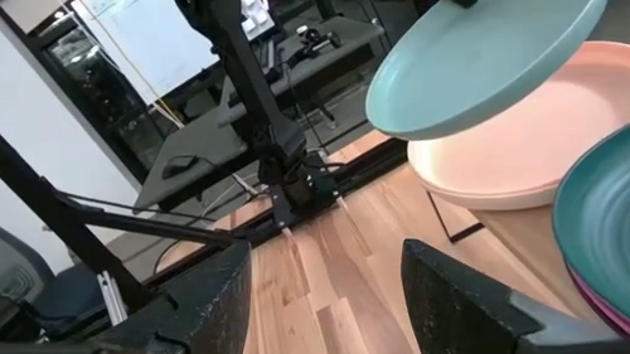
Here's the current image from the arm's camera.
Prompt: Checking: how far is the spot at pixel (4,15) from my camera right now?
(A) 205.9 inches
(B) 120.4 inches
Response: (B)

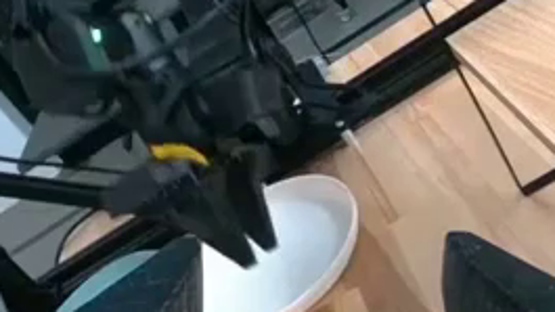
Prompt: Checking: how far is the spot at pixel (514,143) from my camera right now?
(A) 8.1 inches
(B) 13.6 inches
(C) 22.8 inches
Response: (C)

